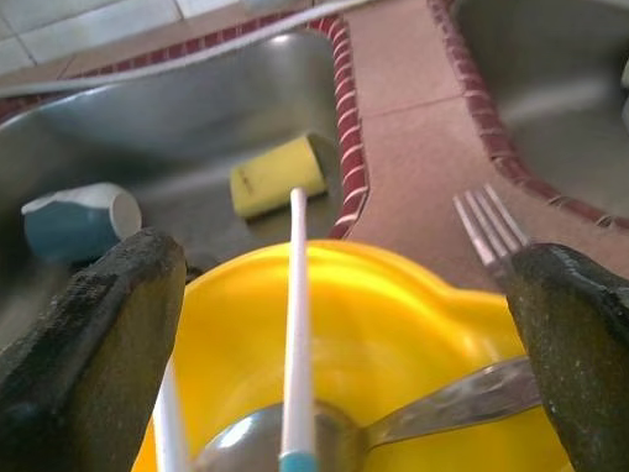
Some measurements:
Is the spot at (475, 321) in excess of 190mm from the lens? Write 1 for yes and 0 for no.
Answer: 0
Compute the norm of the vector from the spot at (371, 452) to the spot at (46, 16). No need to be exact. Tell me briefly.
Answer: About 572mm.
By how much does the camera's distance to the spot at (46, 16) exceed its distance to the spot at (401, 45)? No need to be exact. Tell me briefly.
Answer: Approximately 172mm.
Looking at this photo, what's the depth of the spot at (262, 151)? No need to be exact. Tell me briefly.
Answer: The spot at (262, 151) sits about 538mm away.
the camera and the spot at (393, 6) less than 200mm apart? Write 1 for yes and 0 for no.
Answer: 0
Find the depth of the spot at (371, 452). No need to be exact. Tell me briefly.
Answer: It's 141mm away.
